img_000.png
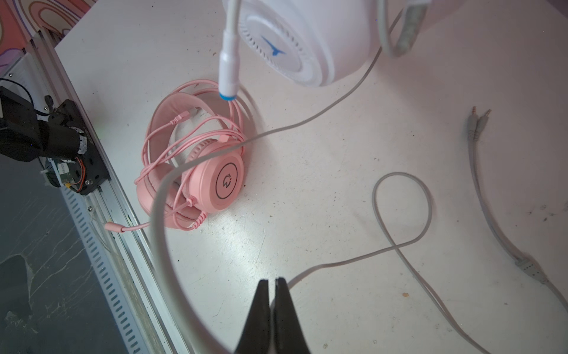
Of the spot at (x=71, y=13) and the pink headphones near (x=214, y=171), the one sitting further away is the spot at (x=71, y=13).
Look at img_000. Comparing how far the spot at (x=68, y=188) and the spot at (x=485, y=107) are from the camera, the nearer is the spot at (x=485, y=107).
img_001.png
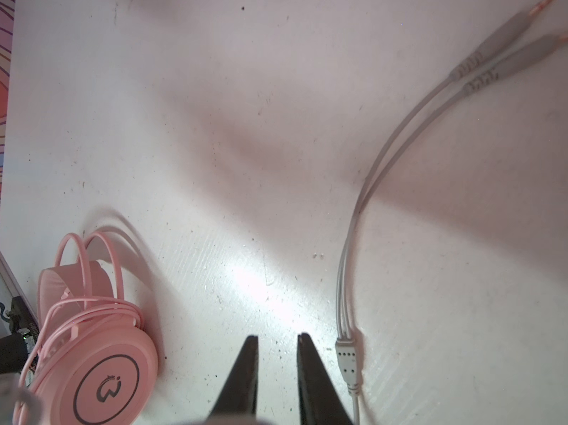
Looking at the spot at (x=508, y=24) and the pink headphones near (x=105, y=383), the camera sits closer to the spot at (x=508, y=24).
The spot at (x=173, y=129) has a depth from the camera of 23 centimeters.
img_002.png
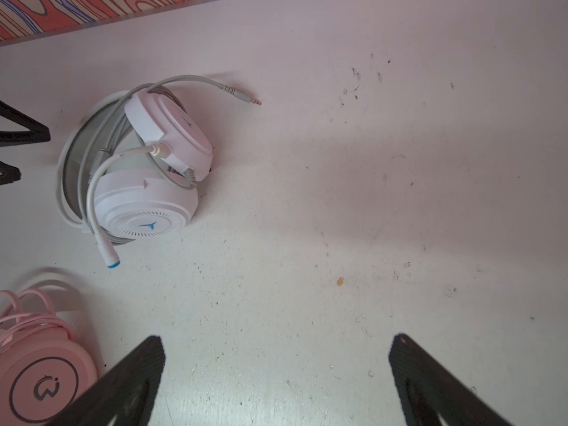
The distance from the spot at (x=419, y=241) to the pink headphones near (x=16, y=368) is 39 centimeters.
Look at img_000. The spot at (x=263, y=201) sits 33 centimeters from the camera.
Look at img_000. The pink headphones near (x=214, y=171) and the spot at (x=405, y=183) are 27 centimeters apart.
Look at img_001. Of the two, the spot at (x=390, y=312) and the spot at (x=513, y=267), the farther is the spot at (x=390, y=312).
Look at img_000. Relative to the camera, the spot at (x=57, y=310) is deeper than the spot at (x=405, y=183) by 11 centimeters.
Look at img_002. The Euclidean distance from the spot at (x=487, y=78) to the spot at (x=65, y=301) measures 55 centimeters.
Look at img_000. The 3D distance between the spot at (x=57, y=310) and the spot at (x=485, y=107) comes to 82 centimeters.
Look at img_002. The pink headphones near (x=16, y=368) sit 21 centimeters from the camera.
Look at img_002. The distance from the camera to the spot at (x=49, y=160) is 37 centimeters.
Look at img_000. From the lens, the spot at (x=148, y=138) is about 33 centimeters away.
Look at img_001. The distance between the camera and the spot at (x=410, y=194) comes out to 14 centimeters.
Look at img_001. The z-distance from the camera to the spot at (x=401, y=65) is 14 centimeters.
